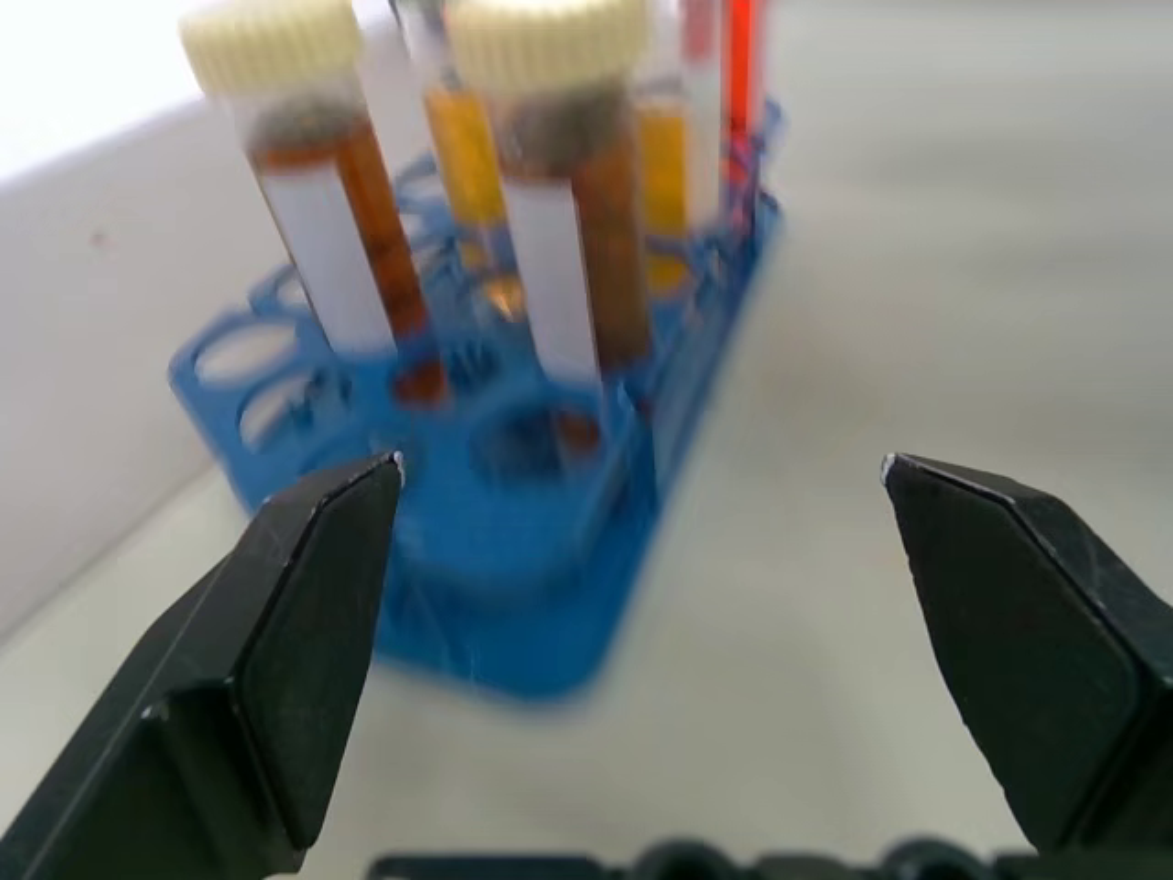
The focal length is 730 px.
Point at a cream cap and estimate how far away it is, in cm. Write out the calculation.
Position in the image: (242, 44)
Edges: (188, 52), (360, 31)
Span in the image = √((360 - 188)² + (52 - 31)²) = 173 px
Real span ≈ 3.7 cm
Distance from the camera = focal length × real span / span in the image = 730 × 3.7 / 173 = 15.6 cm
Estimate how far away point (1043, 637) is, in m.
0.07
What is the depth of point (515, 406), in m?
0.17
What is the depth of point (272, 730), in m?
0.06
